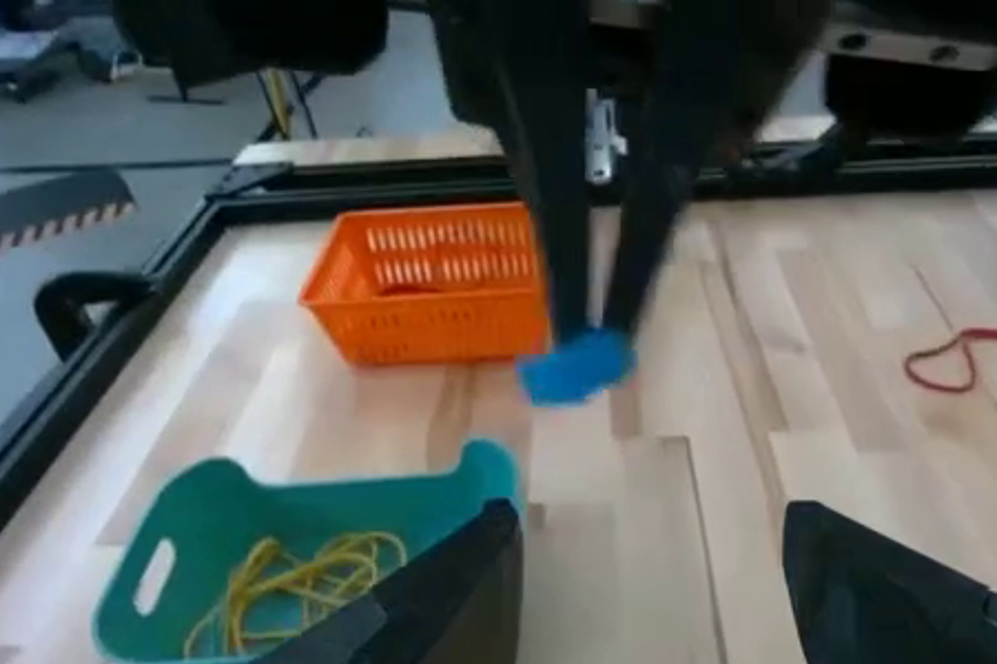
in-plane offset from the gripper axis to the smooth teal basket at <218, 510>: left 18 centimeters, then down 10 centimeters
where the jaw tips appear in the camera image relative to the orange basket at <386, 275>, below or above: below
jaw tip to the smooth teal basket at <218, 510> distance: 28 centimeters
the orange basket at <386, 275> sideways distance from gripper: left 16 centimeters
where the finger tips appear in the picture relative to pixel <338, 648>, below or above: above
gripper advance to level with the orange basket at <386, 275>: 42 centimeters
